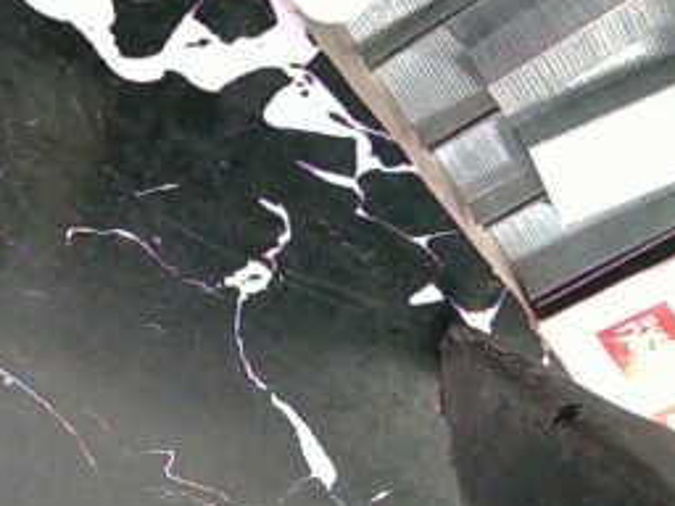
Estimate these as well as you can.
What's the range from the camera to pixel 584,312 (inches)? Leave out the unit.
6
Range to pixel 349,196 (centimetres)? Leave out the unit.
15
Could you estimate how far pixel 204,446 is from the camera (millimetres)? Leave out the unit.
166
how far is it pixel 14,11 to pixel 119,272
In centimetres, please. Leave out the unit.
4
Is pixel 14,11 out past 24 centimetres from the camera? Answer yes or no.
No.
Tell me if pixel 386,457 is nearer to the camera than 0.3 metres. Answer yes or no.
Yes.
